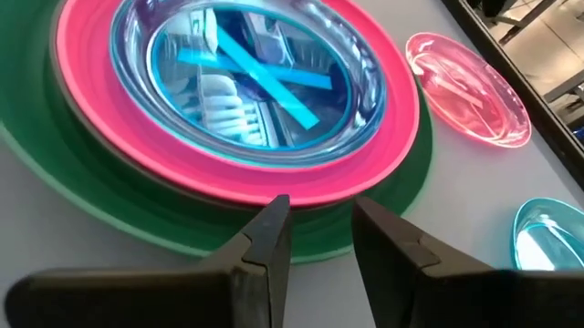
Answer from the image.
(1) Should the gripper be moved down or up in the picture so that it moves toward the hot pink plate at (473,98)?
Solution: Up.
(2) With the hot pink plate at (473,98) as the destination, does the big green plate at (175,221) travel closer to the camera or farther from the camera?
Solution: Farther.
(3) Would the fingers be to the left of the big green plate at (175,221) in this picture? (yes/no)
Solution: No.
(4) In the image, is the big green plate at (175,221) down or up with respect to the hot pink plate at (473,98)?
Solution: Down.
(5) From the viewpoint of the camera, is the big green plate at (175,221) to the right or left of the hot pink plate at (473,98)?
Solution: Left.
